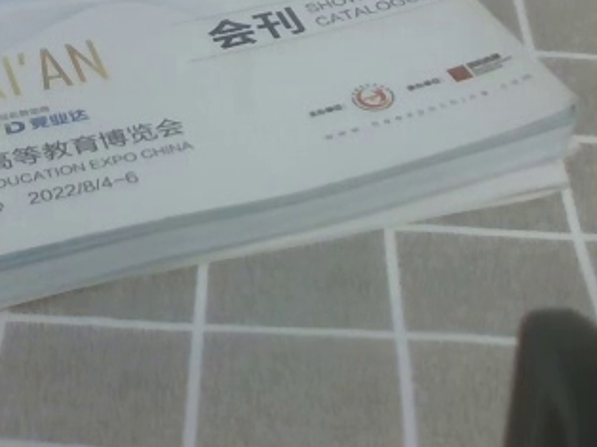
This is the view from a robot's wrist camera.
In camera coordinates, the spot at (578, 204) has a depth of 316 millimeters.
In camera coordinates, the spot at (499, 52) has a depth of 328 millimeters.
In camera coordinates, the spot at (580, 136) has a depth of 337 millimeters.
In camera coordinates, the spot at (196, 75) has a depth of 315 millimeters.
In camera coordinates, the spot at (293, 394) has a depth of 263 millimeters.
